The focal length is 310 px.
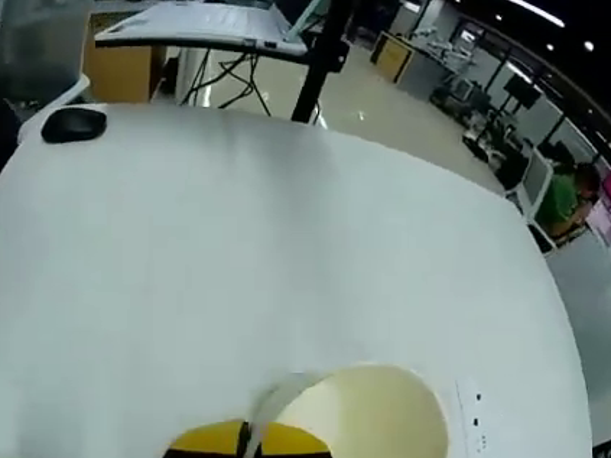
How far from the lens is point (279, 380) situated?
0.228 m

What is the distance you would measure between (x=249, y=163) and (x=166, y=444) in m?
0.337

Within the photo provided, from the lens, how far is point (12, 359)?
0.138 metres

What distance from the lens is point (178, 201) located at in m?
0.308

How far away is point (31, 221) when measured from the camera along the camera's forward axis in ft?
0.721

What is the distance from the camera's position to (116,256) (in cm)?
23.8

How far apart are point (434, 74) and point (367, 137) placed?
2745 mm

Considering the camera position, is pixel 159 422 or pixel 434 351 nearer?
pixel 159 422

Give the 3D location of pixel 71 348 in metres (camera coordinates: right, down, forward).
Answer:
(-0.180, 0.090, 0.170)

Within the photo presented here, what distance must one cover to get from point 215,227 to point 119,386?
18.3cm

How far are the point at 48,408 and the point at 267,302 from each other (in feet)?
0.702

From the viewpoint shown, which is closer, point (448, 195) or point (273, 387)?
point (273, 387)

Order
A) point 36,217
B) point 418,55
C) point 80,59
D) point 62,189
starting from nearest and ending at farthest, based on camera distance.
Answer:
point 36,217
point 62,189
point 80,59
point 418,55

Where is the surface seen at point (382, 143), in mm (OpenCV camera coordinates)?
(617, -675, 2285)

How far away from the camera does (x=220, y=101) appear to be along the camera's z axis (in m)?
1.956

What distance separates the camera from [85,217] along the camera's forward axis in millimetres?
251

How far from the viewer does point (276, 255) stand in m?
0.311

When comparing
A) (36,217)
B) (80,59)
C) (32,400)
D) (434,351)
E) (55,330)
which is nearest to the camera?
(32,400)

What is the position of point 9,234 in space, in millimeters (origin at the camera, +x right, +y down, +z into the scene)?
(-296, -8, 199)

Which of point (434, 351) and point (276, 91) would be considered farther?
point (276, 91)

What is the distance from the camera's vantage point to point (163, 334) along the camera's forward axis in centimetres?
21.3

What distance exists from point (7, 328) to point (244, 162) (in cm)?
33.7

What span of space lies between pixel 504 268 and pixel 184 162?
0.609 m
